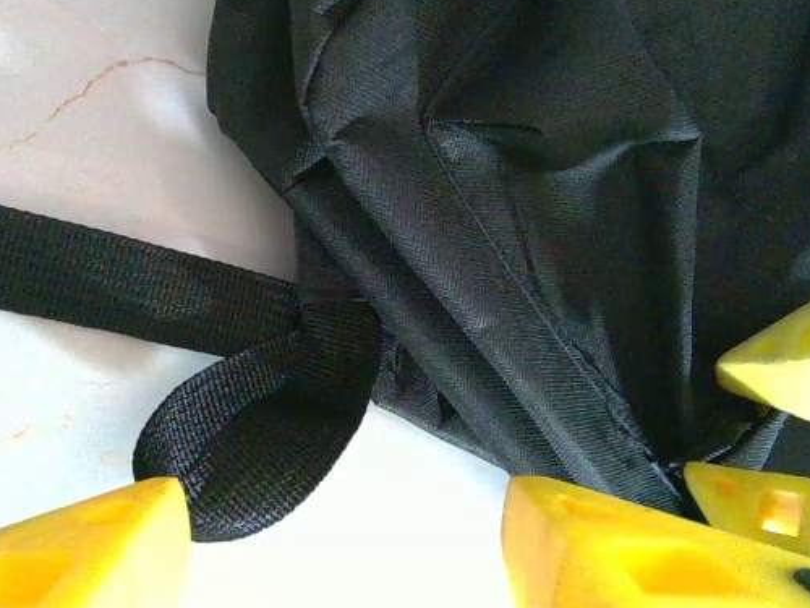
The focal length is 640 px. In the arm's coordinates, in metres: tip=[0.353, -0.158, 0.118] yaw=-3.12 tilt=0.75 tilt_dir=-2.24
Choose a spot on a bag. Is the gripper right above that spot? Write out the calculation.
Bag: at (545, 115)
Where the gripper would land: (209, 450)
Gap right in the picture ~ 0.082 m
Gap up in the picture ~ 0.083 m
Picture right, in the arm's axes = (cos(yaw), sin(yaw)) = (cos(-3.12), sin(-3.12)) = (-1.000, -0.022)
Picture up, in the arm's axes = (-sin(yaw), cos(yaw)) = (0.022, -1.000)
Move = gap right * picture right + gap up * picture up = 0.082 * (-1.000, -0.022) + 0.083 * (0.022, -1.000) = (-0.080, -0.085) m
New position = tip + move = (0.353, -0.158) + (-0.080, -0.085) = (0.273, -0.243) m
Distance to move = sqrt((-0.080)**2 + (-0.085)**2) = 0.117 m
Lined up (within 0.02 m)? 0.117 >= 0.02, so no
